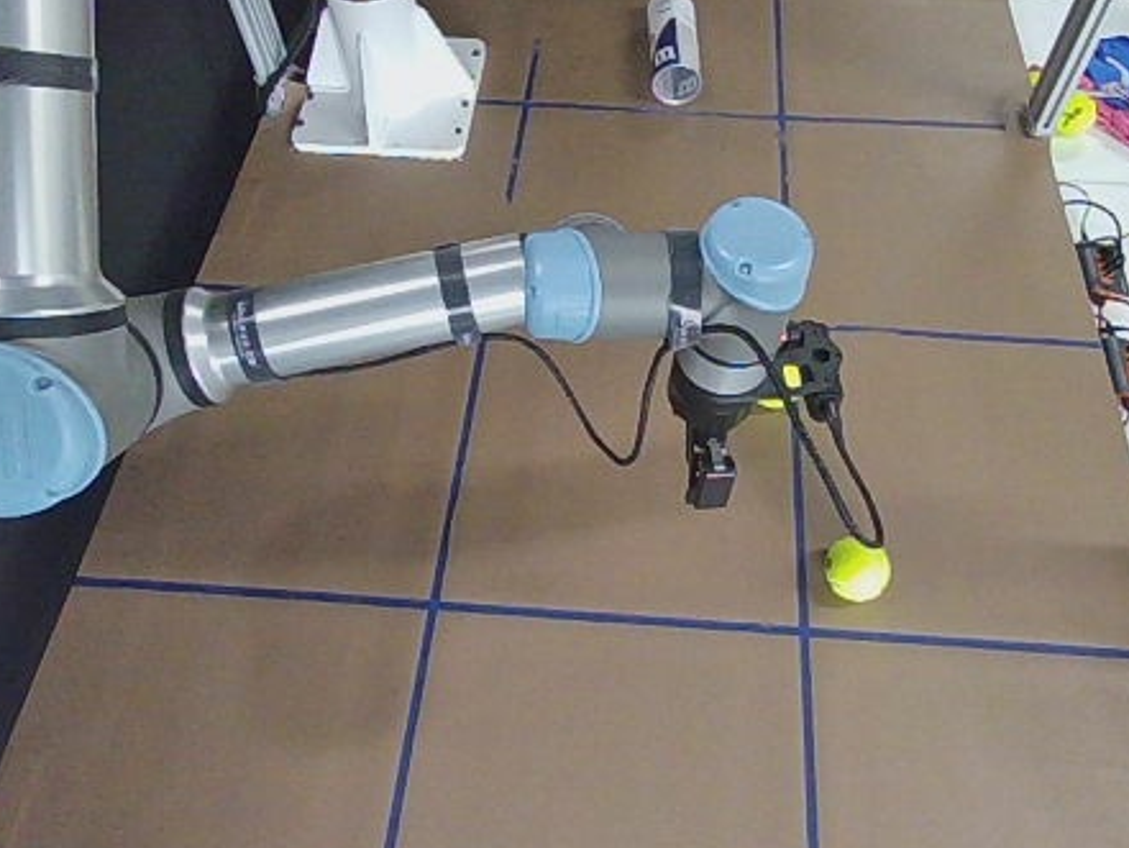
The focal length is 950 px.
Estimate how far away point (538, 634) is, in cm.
100.3
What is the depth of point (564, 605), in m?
1.02
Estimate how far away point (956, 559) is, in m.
1.05
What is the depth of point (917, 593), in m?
1.03
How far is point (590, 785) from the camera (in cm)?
92.0
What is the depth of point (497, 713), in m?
0.96
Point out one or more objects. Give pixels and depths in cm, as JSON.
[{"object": "blue and pink cloth", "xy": [1125, 62], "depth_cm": 167.6}, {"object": "spare yellow tennis ball", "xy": [1076, 116], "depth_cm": 155.3}]
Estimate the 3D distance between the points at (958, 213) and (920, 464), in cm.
42.0
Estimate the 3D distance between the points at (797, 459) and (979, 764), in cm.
36.5
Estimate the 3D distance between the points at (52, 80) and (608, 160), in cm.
91.1
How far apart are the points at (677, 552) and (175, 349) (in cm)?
57.7
